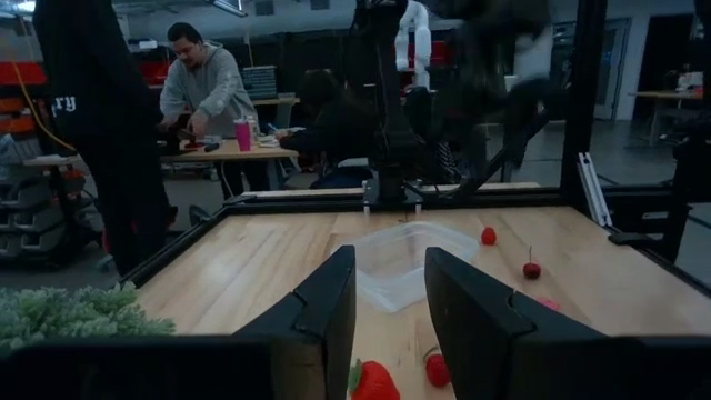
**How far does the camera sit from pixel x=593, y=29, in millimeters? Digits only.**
644

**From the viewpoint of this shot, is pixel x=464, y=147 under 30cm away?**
No

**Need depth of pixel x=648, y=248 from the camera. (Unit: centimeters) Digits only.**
53.6

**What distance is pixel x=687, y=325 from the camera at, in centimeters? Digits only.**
37.2

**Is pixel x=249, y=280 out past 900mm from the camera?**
No

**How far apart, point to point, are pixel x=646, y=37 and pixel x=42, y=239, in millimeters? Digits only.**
6528

